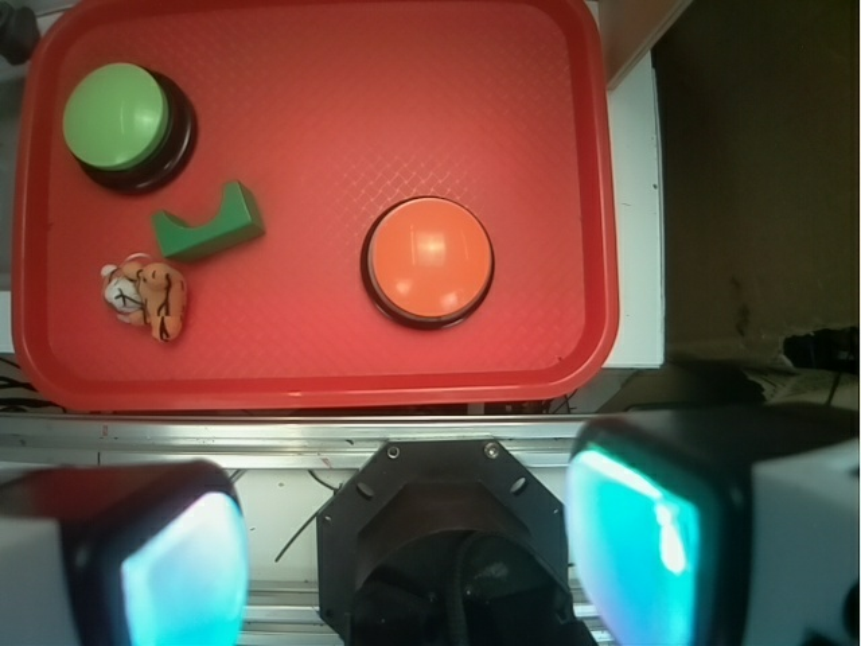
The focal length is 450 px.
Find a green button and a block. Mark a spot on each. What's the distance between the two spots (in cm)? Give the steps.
Green button: at (115, 117), depth ≈ 25.3 cm
Block: at (237, 222), depth ≈ 26.0 cm
Difference in the image plane ≈ 9.9 cm
Depth difference = 26.0 − 25.3 = 0.7 cm
Total distance = √(difference in the image plane² + depth difference²) = √(9.9² + 0.7²) = 9.9 cm
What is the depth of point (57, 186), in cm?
28.4
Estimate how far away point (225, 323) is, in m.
0.287
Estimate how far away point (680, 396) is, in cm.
28.9
